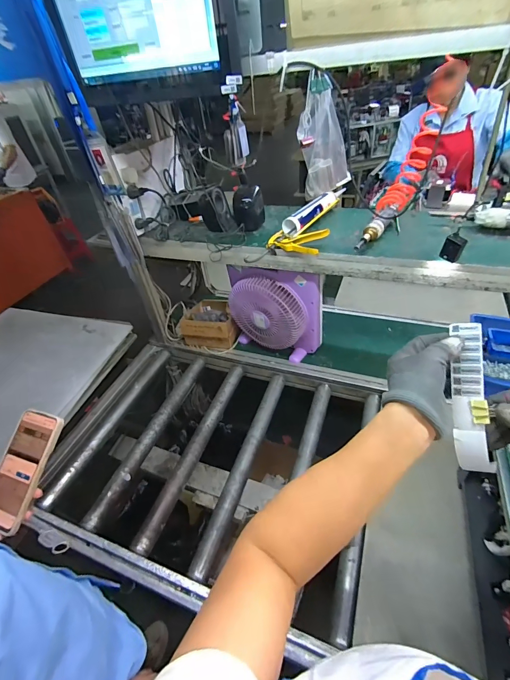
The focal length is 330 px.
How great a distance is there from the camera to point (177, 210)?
98.8 centimetres

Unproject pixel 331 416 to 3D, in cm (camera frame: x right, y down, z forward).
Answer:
(23.9, 23.9, 101.9)

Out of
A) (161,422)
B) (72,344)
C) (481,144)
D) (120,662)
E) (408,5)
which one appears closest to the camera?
(408,5)

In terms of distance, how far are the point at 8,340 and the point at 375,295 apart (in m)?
1.347

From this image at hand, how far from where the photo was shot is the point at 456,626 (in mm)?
572

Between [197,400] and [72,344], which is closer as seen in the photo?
[72,344]

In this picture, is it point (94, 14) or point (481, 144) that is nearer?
point (94, 14)

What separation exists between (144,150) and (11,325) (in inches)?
29.29

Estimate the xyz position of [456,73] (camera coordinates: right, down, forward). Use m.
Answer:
(0.740, -0.980, 1.194)

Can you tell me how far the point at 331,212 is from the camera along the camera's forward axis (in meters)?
0.969

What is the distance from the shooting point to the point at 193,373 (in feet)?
3.668

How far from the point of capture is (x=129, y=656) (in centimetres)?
54.7

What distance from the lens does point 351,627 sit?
590mm

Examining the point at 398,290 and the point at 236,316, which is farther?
the point at 398,290

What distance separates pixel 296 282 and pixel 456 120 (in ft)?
3.669

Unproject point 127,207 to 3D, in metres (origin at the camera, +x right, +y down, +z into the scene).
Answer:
(-0.351, -0.366, 0.897)

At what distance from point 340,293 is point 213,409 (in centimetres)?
76.1

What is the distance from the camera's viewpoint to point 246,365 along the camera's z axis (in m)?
1.154

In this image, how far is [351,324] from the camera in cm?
121.7

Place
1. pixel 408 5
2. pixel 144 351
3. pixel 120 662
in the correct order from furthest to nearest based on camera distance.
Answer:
pixel 144 351
pixel 120 662
pixel 408 5

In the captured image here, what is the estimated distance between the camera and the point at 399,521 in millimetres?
689

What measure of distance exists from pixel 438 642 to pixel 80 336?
1.192m

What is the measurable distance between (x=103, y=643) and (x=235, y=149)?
1.515 meters
